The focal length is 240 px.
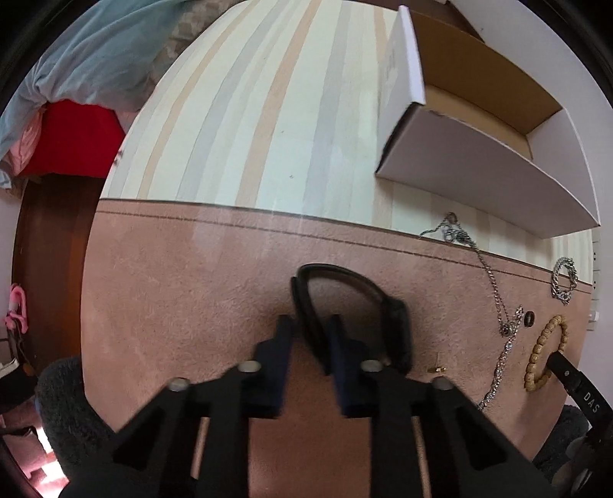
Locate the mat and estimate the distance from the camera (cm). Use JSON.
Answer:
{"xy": [184, 291], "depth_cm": 13.1}

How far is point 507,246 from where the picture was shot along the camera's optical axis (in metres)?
0.132

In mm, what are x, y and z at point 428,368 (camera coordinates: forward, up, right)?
(125, -70, 77)

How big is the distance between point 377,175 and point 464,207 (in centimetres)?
6.8

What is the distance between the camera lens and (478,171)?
9.3 cm

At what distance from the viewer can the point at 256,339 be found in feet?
0.421

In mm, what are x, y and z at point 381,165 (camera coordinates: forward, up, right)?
(124, 55, 42)

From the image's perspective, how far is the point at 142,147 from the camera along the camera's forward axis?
14.1 cm

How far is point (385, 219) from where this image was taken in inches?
5.29

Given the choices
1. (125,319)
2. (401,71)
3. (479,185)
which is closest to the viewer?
(401,71)

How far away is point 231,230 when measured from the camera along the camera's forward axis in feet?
0.440

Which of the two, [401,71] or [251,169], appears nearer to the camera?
[401,71]

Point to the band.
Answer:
(345,276)

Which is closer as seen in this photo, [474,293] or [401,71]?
[401,71]

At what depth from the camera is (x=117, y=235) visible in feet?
0.441

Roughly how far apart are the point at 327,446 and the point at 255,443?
49 mm

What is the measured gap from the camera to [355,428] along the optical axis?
122mm

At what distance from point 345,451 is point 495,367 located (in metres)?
0.128

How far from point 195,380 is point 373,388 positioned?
115 mm
